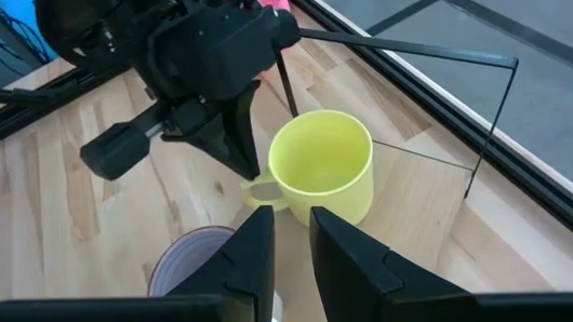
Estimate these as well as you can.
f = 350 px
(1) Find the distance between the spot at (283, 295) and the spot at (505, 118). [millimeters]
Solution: About 1409 mm.
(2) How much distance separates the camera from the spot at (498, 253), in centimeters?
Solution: It's about 34.0 cm away.
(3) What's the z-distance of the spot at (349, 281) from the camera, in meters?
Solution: Close to 0.075 m.
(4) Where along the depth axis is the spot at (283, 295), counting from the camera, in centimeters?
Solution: 32.6 cm, roughly.
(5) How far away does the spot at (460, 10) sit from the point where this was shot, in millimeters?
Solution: Maybe 1826 mm.
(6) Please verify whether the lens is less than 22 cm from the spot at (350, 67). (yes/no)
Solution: No
